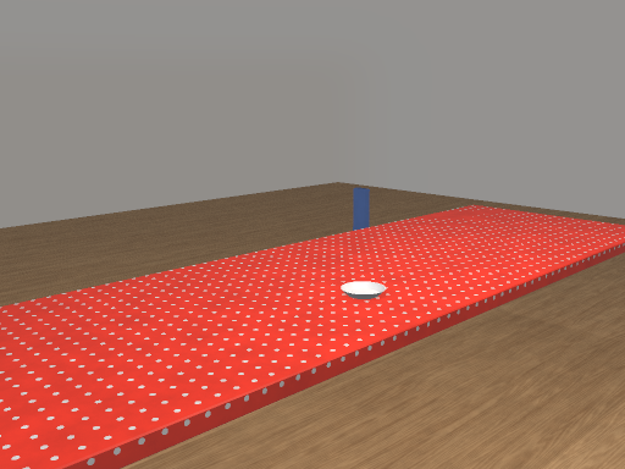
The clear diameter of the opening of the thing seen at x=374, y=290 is 80 mm.
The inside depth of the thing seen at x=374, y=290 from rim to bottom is 11 mm.
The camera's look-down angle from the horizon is 12 deg.
